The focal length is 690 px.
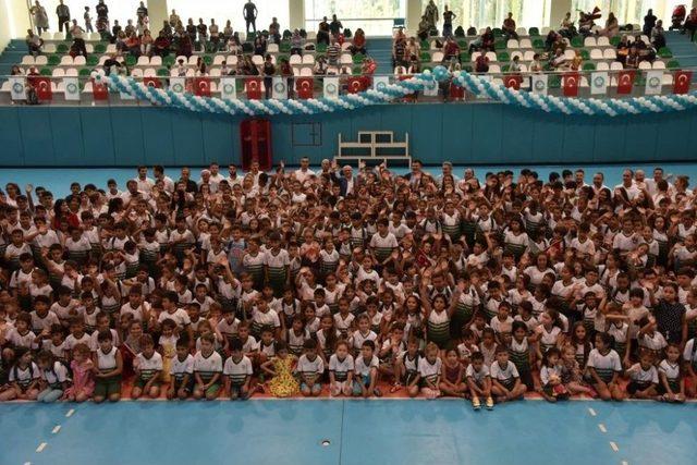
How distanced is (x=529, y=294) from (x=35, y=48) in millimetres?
21340

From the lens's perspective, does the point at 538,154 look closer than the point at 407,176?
No

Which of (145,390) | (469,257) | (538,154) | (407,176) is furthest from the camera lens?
(538,154)

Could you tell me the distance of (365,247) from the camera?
11.7 meters

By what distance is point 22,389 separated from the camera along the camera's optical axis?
9141 mm

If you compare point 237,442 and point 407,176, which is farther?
point 407,176

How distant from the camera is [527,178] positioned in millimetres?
13750

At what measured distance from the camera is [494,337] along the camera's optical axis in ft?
30.2

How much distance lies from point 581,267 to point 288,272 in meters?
4.41

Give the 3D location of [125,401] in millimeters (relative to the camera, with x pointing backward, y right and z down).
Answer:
(-9070, -2946, 2233)

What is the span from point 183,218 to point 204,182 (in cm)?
189

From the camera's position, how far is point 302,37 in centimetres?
2478

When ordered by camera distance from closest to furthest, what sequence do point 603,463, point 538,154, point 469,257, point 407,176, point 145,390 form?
point 603,463 < point 145,390 < point 469,257 < point 407,176 < point 538,154

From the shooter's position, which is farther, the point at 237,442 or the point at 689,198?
the point at 689,198

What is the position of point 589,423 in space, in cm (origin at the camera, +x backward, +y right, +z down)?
(-844, 297, 235)

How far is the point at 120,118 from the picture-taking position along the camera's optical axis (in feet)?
66.7

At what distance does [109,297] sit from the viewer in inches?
396

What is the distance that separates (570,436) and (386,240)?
4397 mm

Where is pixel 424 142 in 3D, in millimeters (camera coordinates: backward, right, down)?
(-20375, 2249, -2686)

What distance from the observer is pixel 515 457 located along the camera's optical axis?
7816mm

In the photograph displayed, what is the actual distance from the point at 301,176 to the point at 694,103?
11.8m

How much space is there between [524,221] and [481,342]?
12.2ft

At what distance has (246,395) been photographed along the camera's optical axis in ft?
29.8
